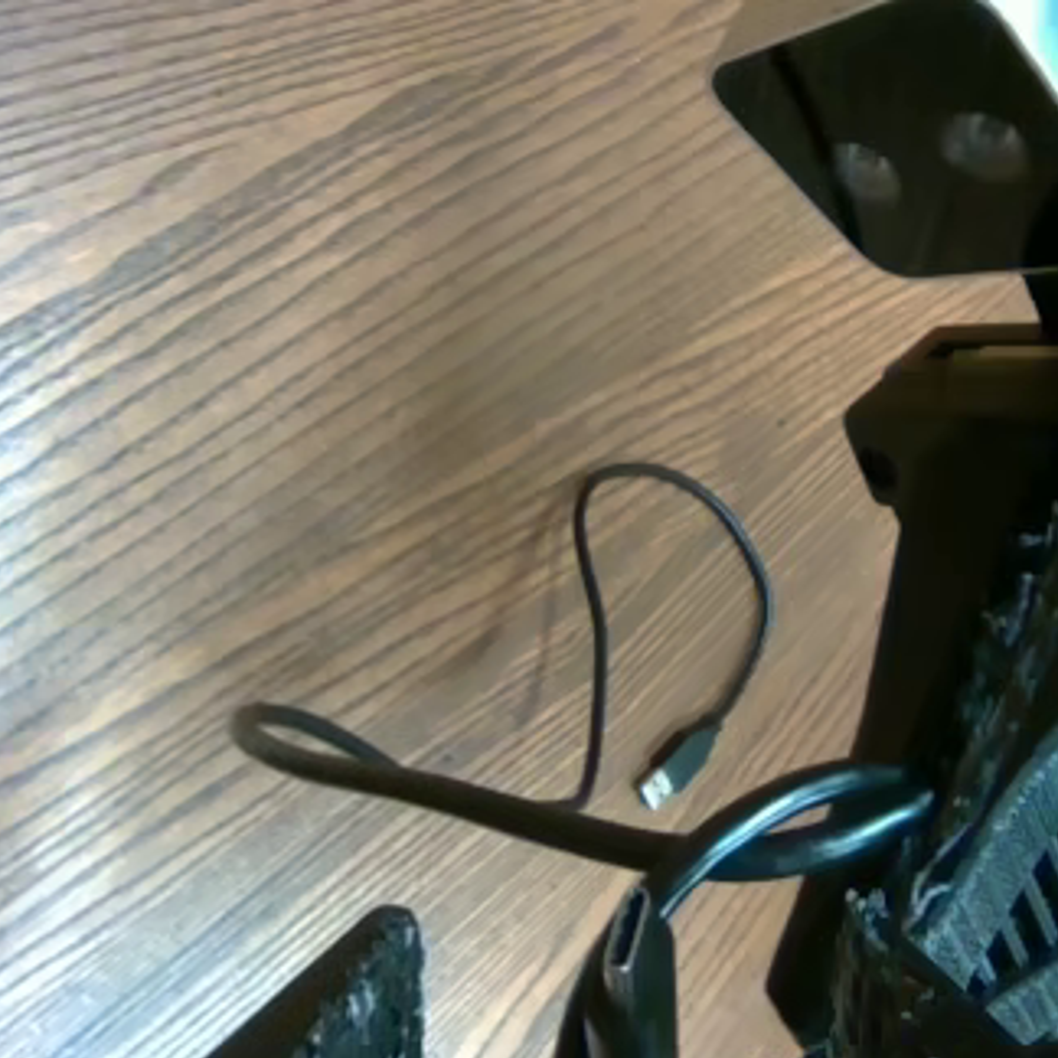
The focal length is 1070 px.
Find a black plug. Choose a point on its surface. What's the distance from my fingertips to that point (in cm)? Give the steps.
Where the fingertips would meet: at (632, 965), depth ≈ 9.5 cm
Black plug: at (680, 762), depth ≈ 42.3 cm
Ahead = object depth − fingertip depth = 42.3 − 9.5 = 32.8 cm
Right of the fingertips ≈ 1.6 cm
Down from the fingertips ≈ 3.5 cm
Total distance = √(ahead² + right² + down²) = √(32.8² + 1.6² + 3.5²) = 33.0 cm
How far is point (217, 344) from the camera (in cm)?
30.8
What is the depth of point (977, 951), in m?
0.113
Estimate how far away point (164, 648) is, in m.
0.295
